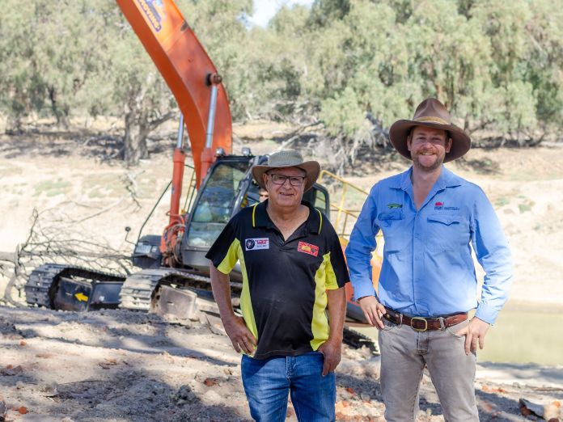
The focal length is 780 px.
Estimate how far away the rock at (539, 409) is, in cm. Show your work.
Opposite edges: (518, 407), (560, 411)
Physical size ~ 34.7 cm
Size in the image = sqrt((560 - 518)**2 + (411 - 407)**2) = 42 px
Distance = focal length * physical size / size in the image = 780 * 34.7 / 42 = 644.4 cm
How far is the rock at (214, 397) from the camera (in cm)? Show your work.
Opposite edges: (205, 392), (220, 403)
Physical size ~ 13.7 cm
Size in the image = sqrt((220 - 205)**2 + (403 - 392)**2) = 19 px
Distance = focal length * physical size / size in the image = 780 * 13.7 / 19 = 562.4 cm
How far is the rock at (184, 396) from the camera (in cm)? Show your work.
Opposite edges: (171, 398), (197, 398)
Physical size ~ 18.6 cm
Size in the image = 197 - 171 = 26 px
Distance = focal length * physical size / size in the image = 780 * 18.6 / 26 = 558.0 cm
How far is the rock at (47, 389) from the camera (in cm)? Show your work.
Opposite edges: (39, 392), (58, 392)
Physical size ~ 13.5 cm
Size in the image = 58 - 39 = 19 px
Distance = focal length * physical size / size in the image = 780 * 13.5 / 19 = 554.2 cm
